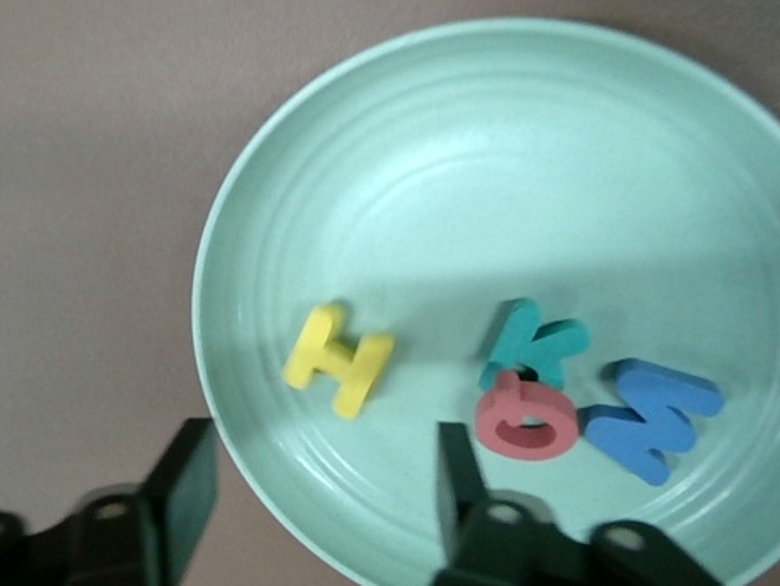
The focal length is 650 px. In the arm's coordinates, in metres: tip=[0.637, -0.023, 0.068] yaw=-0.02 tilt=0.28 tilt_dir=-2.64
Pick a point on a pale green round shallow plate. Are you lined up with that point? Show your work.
Pale green round shallow plate: pixel (527, 138)
Where the gripper would land: (380, 366)
Error right in the picture ≈ 0.046 m
Error up in the picture ≈ 0.078 m
Picture right, in the arm's axes = (cos(yaw), sin(yaw)) = (cos(-0.02), sin(-0.02)) = (1.000, -0.020)
Picture up, in the arm's axes = (-sin(yaw), cos(yaw)) = (0.020, 1.000)
Move = error right · picture right + error up · picture up = 0.046 · (1.000, -0.020) + 0.078 · (0.020, 1.000) = (0.048, 0.077) m
New position = tip + move = (0.637, -0.023) + (0.048, 0.077) = (0.685, 0.054) m
Length of the move = √(0.048² + 0.077²) = 0.091 m
Lined up (within 0.02 m)? 0.091 ≥ 0.02, so no
